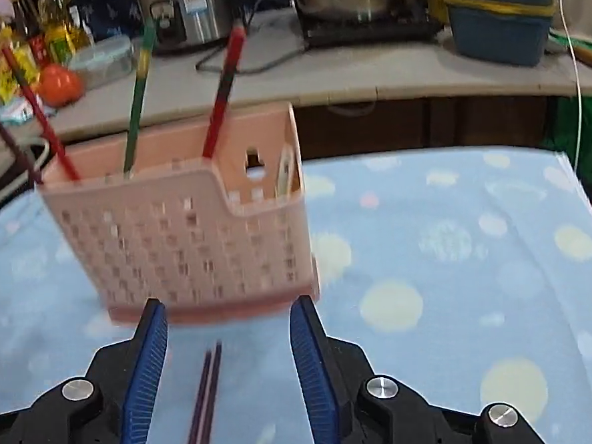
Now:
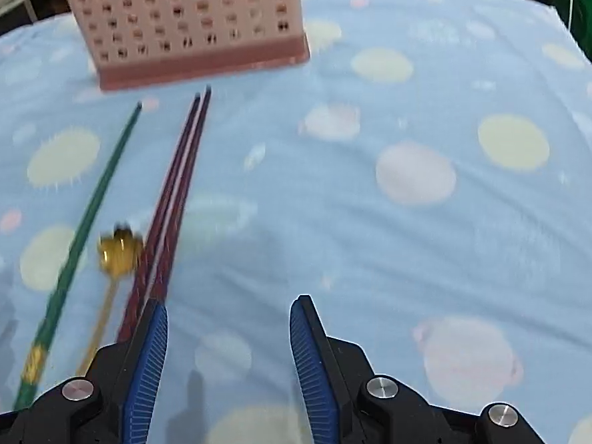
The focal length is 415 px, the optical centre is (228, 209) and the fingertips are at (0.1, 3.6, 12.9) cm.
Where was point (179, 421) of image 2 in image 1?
out of view
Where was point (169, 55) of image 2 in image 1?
[178, 304]
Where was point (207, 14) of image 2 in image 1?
[213, 270]
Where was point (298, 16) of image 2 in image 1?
[307, 262]
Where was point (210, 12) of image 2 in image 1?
[217, 268]
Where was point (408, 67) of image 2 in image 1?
[419, 305]
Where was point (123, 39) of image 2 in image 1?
[128, 284]
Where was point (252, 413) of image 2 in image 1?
out of view
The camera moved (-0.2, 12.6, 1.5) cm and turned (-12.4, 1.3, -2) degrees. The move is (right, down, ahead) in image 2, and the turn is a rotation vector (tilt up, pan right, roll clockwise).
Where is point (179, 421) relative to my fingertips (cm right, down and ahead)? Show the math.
Match in image 1: out of view, so can't triangulate
Depth by eye ≈ 15.5 cm
Right of the camera ≈ -2.0 cm
Down from the camera ≈ 8.8 cm
From the fingertips = (right, down, depth) - fingertips = (-2.0, 8.8, 15.5) - (0.1, 3.6, 12.9) = (-2.1, 5.2, 2.6) cm
Between the fingers? no
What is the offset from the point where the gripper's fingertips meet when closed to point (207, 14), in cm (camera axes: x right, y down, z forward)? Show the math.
Match in image 1: (213, 270)
Lens distortion: too large to triangulate
Depth by eye ≈ 28.8 cm
Right of the camera ≈ -1.6 cm
Down from the camera ≈ -14.7 cm
From the fingertips = (right, down, depth) - fingertips = (-1.6, -14.7, 28.8) - (0.1, 3.6, 12.9) = (-1.7, -18.3, 15.9) cm
Between the fingers? no
